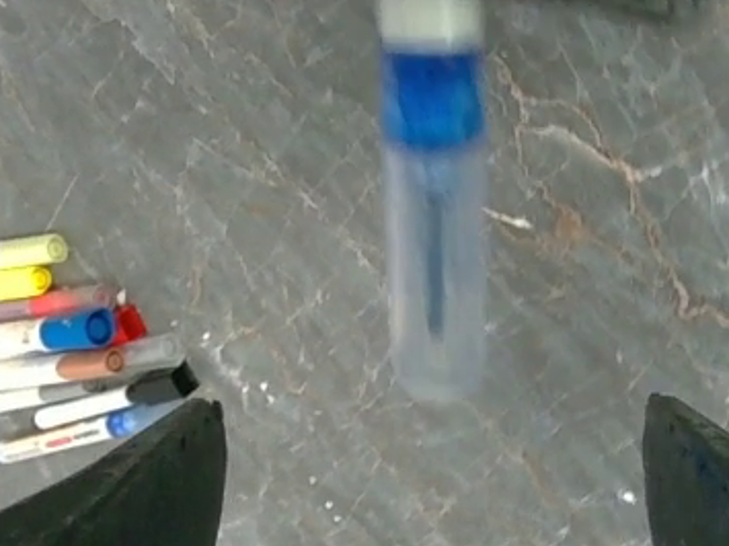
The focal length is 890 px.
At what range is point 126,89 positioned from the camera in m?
0.34

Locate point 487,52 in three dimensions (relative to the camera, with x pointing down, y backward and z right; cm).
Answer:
(-6.7, -26.9, 3.8)

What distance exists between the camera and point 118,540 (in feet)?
0.33

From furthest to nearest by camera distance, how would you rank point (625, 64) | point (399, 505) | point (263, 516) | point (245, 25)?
point (263, 516) > point (399, 505) > point (245, 25) > point (625, 64)

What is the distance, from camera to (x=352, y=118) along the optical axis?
0.982 feet

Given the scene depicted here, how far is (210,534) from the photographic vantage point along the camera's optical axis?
136mm

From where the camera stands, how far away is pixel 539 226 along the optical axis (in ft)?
0.94

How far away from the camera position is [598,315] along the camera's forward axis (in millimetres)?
289

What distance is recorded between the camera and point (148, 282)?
374 mm

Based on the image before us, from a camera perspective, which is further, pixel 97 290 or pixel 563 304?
pixel 97 290

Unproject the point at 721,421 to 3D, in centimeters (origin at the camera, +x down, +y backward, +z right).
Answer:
(5.0, -28.5, 11.9)

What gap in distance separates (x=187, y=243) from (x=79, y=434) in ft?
0.41

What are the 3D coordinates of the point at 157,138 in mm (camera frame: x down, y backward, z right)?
(-50, -340, -76)

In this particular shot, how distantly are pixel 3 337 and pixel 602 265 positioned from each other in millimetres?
265

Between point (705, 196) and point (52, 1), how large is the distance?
0.786ft

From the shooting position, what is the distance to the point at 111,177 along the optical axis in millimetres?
359

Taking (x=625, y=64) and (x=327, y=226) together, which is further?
(x=327, y=226)

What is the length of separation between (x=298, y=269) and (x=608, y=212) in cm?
12.0

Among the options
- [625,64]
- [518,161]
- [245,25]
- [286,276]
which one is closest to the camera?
[625,64]

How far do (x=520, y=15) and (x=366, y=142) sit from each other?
0.07m

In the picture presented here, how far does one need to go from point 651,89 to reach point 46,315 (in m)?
0.27

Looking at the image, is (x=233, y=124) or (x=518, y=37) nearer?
(x=518, y=37)

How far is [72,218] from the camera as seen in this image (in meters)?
0.38
